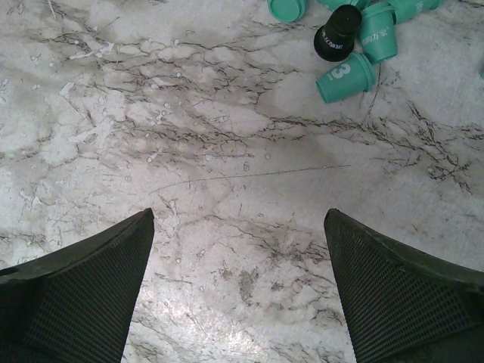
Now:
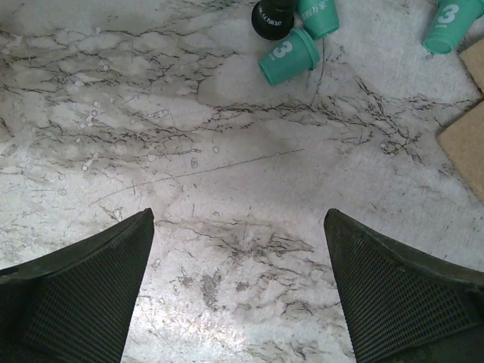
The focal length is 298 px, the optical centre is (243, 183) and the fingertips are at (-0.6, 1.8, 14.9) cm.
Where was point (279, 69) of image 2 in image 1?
[335, 89]
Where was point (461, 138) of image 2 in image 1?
out of view
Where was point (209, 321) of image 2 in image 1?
[242, 315]
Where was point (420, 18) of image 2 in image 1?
[481, 50]
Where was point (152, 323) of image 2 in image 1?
[190, 307]
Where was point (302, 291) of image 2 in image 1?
[334, 300]
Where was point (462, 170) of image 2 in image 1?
out of view
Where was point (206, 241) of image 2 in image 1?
[249, 240]
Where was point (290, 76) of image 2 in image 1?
[345, 95]
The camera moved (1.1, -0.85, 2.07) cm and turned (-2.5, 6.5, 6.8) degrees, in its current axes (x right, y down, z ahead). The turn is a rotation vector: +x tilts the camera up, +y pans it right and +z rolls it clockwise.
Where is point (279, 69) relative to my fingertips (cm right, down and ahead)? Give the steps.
Same point in image 1: (335, 89)
Lens distortion: small
Corrected for the turn = (335, 89) rotated by (2.5, -6.5, -6.8) degrees = (288, 69)
Parallax in x = 288 - 279 = 9 px, too small to triangulate
Depth by eye: about 23.5 cm
Right of the camera = (x - centre x) * depth / focal length = (279 - 243) * 23.5 / 298 = 2.8 cm
Down from the camera = (y - centre y) * depth / focal length = (69 - 183) * 23.5 / 298 = -9.0 cm
Offset = (right, down, depth) - fingertips = (2.8, -9.0, 23.5) - (-0.6, 1.8, 14.9) = (3.4, -10.8, 8.6) cm
Is that point where the fingertips would close? no
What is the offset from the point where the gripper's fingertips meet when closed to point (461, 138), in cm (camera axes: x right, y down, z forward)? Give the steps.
Same point in image 1: out of view, so can't triangulate
Depth by eye: about 25.6 cm
Right of the camera: about 19.0 cm
Down from the camera: about -3.9 cm
Offset = (right, down, depth) - fingertips = (19.0, -3.9, 25.6) - (-0.6, 1.8, 14.9) = (19.6, -5.7, 10.7) cm
Is that point where the fingertips would close? no
